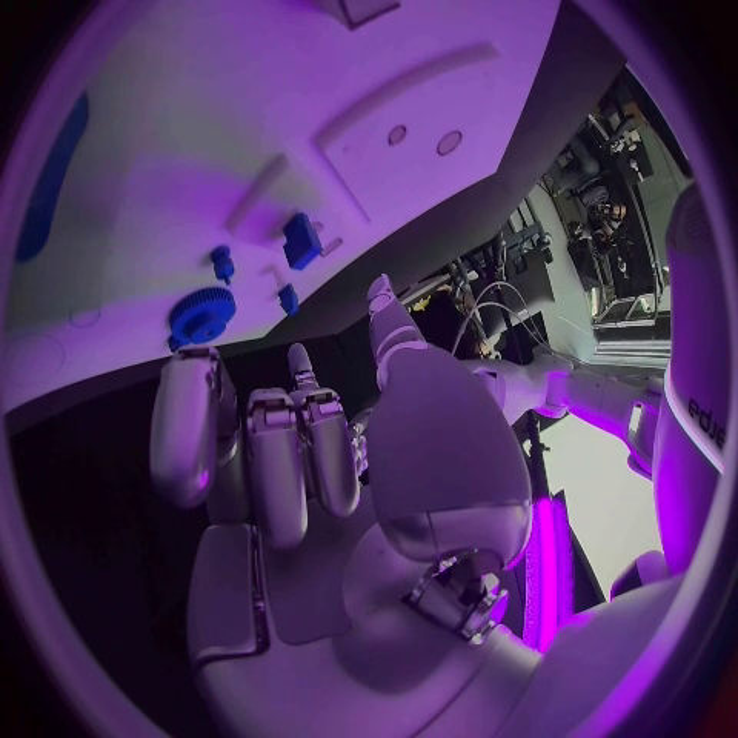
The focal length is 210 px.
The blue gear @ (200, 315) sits 13.9 cm from the camera.
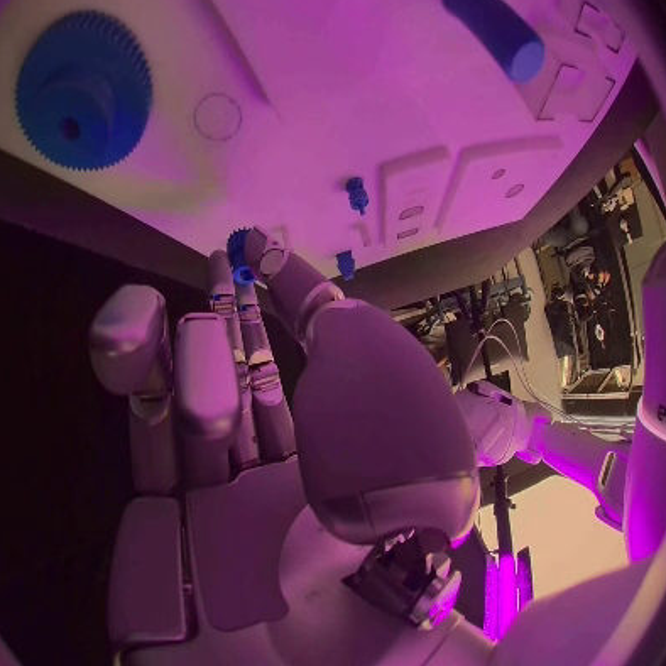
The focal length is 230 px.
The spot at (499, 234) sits 31.2 cm from the camera.
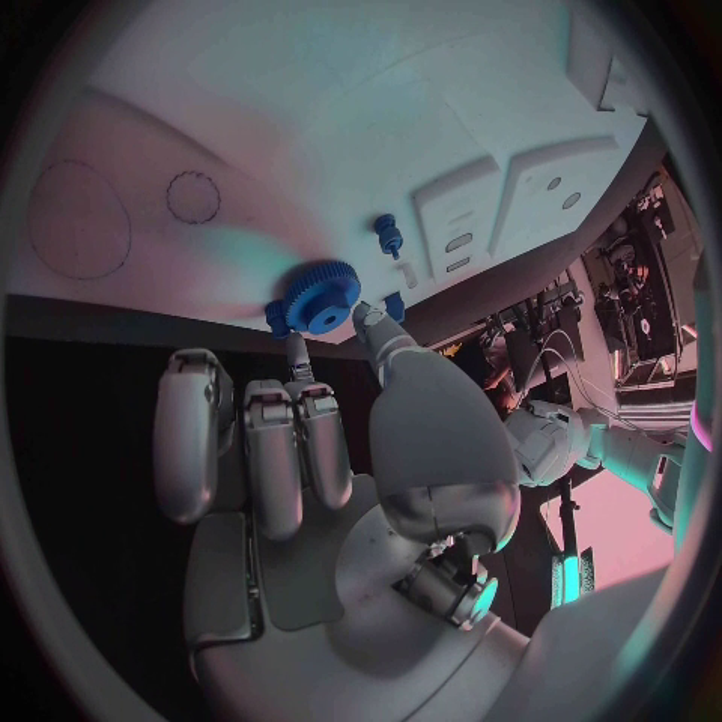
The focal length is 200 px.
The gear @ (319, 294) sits 13.7 cm from the camera.
